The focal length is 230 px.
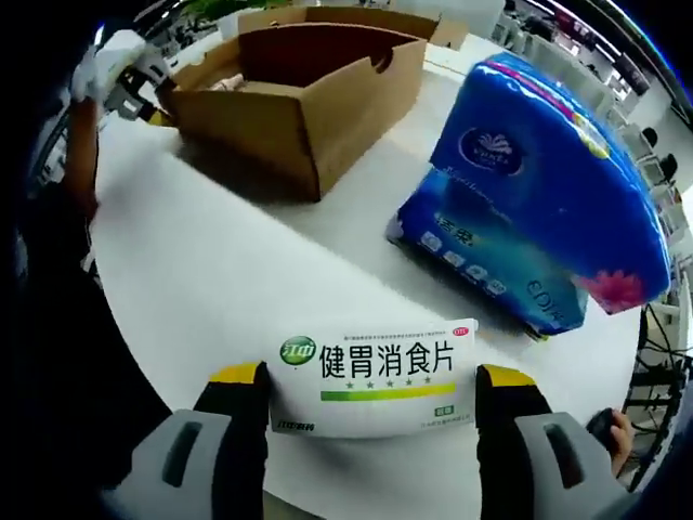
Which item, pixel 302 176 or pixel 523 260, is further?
pixel 302 176

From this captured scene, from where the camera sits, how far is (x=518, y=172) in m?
0.062

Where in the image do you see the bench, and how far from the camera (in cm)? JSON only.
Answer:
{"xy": [217, 281], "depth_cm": 14.5}

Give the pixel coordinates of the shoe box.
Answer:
(292, 92)

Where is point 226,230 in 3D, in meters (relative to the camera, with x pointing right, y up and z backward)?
(-0.109, 0.028, -0.158)

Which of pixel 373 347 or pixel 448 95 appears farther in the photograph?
pixel 448 95

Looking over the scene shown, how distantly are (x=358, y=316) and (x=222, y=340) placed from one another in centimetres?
9.9

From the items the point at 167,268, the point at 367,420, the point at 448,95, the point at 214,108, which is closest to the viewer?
the point at 367,420

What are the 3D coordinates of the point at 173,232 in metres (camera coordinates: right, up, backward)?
(-0.177, 0.030, -0.157)

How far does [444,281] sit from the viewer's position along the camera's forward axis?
5.85 inches

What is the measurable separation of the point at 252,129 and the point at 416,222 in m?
0.123

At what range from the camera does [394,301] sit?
5.67 inches

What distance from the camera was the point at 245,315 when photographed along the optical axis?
13.9cm

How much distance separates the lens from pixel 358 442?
0.115m

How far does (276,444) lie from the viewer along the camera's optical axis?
0.112 meters

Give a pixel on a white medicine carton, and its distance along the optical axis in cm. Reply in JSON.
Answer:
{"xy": [374, 373], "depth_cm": 9.7}

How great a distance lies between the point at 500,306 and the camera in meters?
0.139

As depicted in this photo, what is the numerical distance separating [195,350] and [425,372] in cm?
16.0

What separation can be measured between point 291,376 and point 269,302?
2.35 inches

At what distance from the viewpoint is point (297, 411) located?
0.300ft
